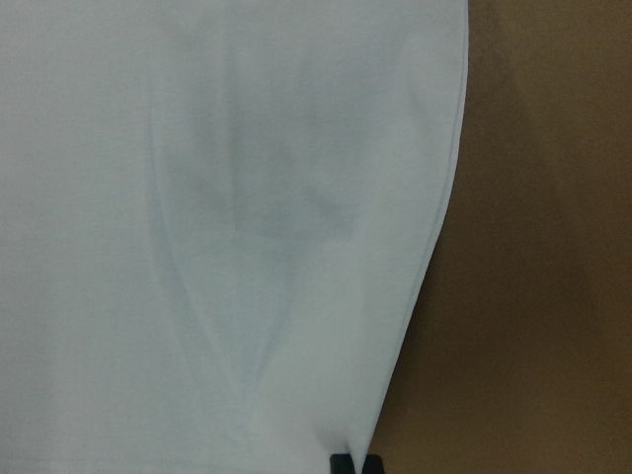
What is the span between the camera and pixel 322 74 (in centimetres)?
26.2

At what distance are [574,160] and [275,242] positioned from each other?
0.163 meters

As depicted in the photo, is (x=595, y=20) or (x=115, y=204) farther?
(x=115, y=204)

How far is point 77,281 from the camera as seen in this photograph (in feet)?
0.957

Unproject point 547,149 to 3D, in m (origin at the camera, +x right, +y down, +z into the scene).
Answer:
(0.118, -0.044, 0.235)

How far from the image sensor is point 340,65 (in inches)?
10.27

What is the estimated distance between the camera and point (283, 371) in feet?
0.813

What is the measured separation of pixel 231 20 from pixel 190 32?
28 mm

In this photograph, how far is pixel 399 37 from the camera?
0.842 feet

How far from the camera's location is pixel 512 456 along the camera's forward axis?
0.228 m

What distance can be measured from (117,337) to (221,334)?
70mm

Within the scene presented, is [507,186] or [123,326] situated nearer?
[507,186]

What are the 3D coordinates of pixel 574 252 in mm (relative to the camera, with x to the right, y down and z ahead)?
(128, 8, 228)

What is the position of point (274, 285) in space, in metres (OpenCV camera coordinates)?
(-0.025, 0.029, 0.261)

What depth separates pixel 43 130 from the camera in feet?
1.010

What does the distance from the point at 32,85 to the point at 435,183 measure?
0.279 metres

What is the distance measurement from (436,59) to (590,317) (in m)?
0.155

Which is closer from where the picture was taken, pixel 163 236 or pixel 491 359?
pixel 491 359

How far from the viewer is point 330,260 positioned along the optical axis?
253 mm

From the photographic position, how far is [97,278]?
288 mm

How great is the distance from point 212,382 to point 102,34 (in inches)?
9.34
